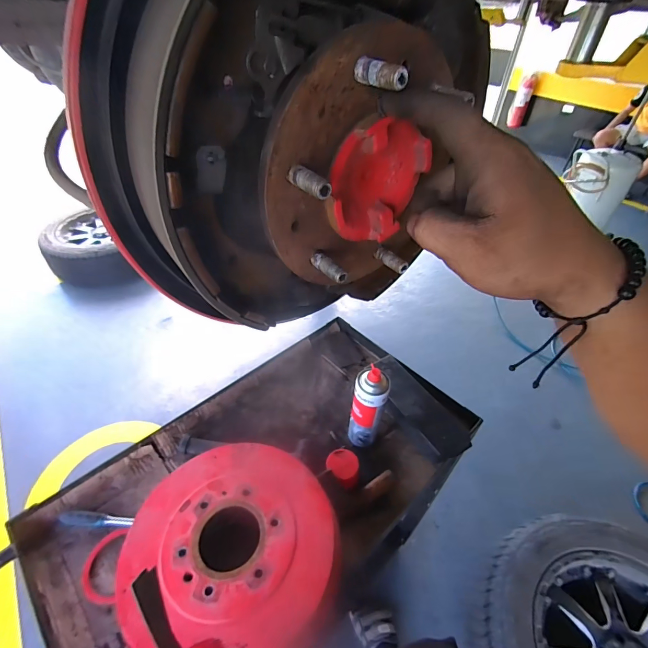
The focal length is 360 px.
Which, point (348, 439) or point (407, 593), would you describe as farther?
point (407, 593)

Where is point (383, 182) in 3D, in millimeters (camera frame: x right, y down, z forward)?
(47, -110, 278)

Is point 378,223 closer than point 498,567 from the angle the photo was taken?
Yes

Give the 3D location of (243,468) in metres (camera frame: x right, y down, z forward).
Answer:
(-0.145, 0.261, 0.646)

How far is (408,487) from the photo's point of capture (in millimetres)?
750

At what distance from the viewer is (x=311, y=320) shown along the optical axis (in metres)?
2.241

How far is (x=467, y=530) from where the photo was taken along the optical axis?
1.604m

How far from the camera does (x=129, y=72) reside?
20.1 centimetres

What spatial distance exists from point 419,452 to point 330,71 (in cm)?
72.2

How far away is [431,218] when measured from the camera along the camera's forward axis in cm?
19.5

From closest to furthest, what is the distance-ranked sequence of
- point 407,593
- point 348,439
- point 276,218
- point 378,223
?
point 276,218
point 378,223
point 348,439
point 407,593

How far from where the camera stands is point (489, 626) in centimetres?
100.4

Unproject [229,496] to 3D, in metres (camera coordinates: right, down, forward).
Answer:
(-0.161, 0.293, 0.608)

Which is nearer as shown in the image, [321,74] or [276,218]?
[321,74]

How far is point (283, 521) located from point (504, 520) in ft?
4.554

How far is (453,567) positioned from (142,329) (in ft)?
6.854

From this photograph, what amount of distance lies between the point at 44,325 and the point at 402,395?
2.336m

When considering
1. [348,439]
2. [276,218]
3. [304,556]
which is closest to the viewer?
[276,218]

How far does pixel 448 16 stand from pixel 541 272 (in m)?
0.220

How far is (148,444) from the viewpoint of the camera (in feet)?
2.453

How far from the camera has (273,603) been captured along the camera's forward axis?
0.490 meters

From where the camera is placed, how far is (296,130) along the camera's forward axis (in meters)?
0.207

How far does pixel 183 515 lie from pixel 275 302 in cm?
45.1
